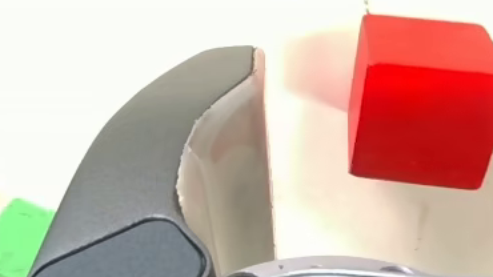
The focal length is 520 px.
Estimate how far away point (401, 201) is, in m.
0.214
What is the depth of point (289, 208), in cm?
22.4
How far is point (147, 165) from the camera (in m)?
0.082
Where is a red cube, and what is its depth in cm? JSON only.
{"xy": [432, 83], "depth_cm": 14.4}
